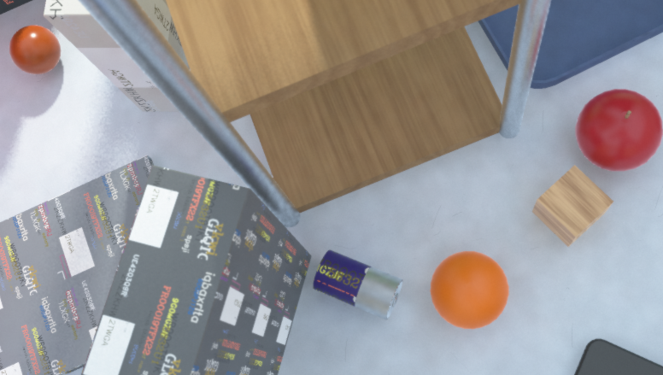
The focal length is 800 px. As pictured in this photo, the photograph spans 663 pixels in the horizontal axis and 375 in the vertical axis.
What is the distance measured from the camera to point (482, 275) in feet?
1.858

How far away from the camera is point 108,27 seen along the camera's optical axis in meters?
0.311

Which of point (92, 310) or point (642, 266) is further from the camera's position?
point (92, 310)

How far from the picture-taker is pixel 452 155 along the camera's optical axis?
2.129 ft

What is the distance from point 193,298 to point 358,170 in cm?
23.9

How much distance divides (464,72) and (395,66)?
5.6 centimetres

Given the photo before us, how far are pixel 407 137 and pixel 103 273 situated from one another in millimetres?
269

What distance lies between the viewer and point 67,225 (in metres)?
0.668

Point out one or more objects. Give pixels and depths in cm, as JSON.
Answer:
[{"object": "ball", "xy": [469, 290], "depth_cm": 56.3}, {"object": "battery", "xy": [357, 284], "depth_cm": 59.9}, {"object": "cube", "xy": [572, 205], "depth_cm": 58.6}]

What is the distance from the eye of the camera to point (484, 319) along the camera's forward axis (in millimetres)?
571

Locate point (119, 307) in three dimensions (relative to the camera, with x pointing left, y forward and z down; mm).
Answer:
(115, 438, 66)

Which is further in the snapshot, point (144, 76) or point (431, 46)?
point (431, 46)

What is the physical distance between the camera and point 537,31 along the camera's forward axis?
0.463 metres

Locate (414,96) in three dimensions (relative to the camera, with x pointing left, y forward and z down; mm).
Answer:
(-67, 650, -74)

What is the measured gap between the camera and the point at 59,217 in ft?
2.203

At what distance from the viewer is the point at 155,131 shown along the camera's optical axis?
69.2 cm

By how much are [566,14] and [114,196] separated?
0.404 metres

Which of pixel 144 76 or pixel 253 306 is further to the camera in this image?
pixel 144 76
